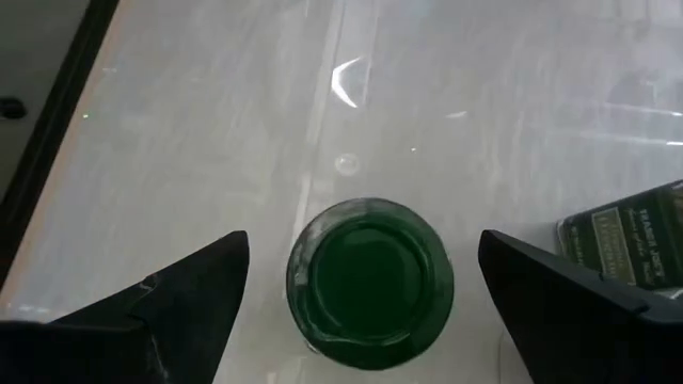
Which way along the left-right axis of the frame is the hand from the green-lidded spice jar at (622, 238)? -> left
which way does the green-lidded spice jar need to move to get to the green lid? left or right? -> left
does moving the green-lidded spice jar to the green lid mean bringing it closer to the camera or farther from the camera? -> closer
